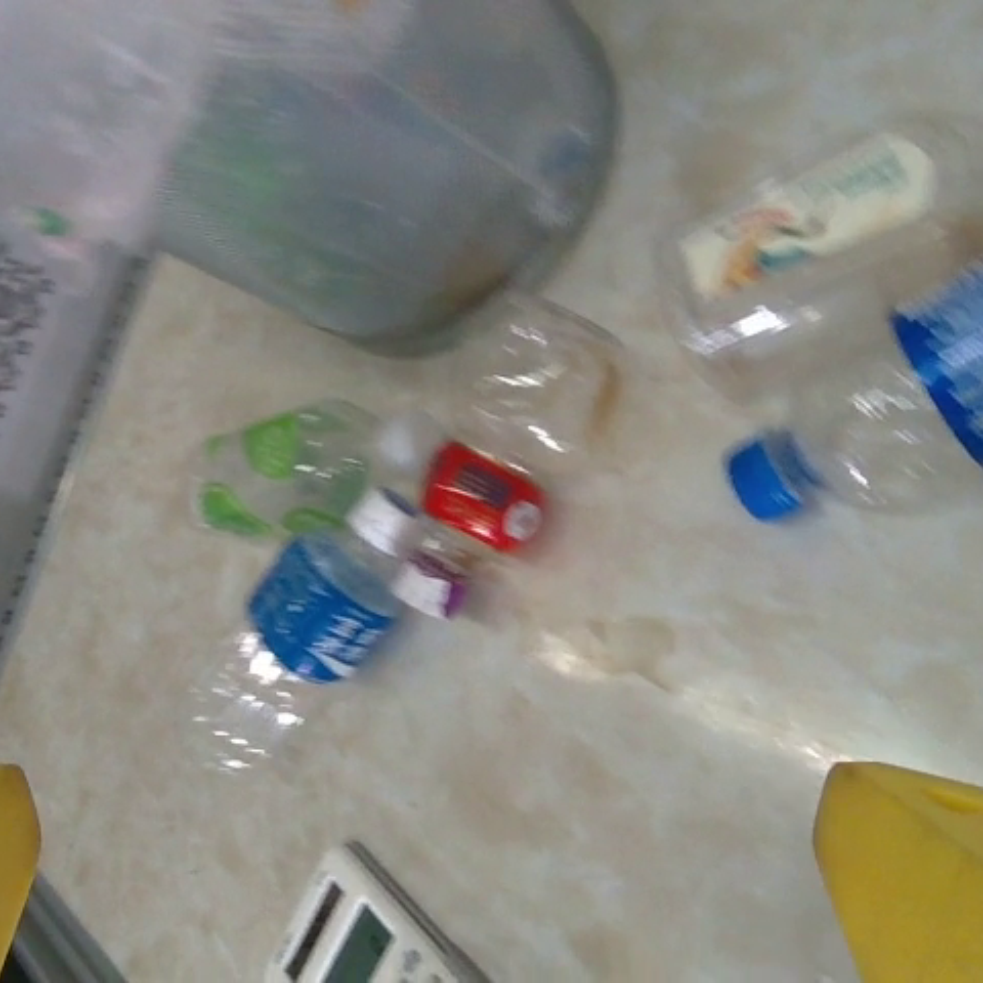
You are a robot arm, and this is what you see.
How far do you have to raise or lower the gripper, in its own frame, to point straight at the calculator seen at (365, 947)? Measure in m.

The gripper should go 0.257m down.

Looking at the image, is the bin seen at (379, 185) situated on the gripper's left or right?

The answer is left.

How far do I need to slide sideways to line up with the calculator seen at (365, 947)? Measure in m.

It's 0.025m left.

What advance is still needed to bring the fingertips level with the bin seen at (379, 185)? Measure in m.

0.284m from the fingertips.

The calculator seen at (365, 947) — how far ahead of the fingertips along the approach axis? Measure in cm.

Roughly 16.2cm ahead of the tips.

